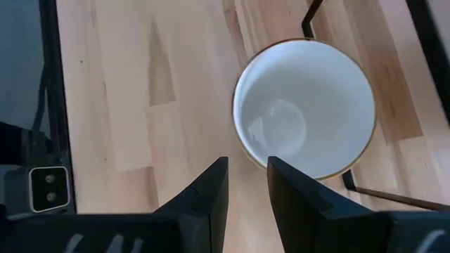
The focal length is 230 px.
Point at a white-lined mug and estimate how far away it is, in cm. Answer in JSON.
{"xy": [277, 105], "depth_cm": 26.3}
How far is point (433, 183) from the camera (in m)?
0.247
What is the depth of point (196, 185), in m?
0.073
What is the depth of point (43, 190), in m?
0.219
